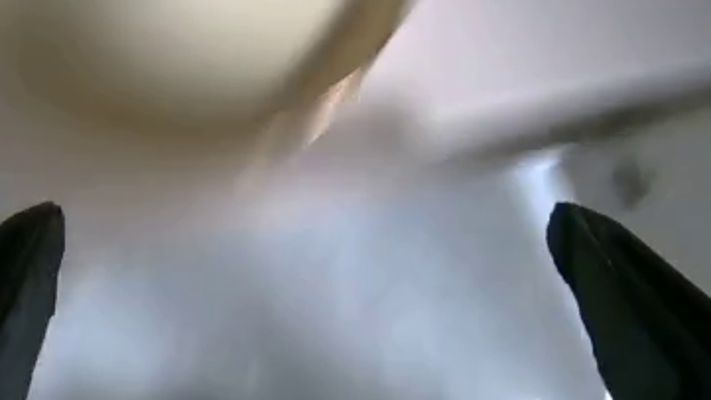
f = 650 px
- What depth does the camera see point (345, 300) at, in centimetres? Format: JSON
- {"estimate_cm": 62.9}
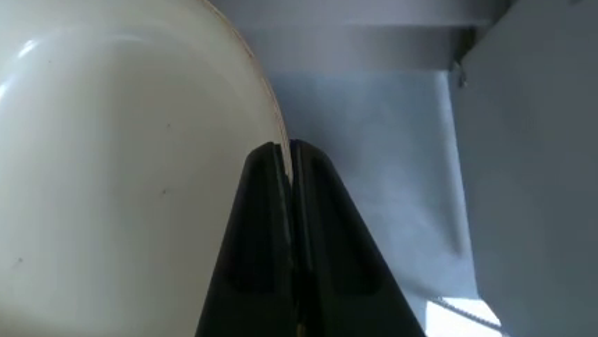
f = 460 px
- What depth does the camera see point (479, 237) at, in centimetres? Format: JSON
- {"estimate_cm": 74.6}
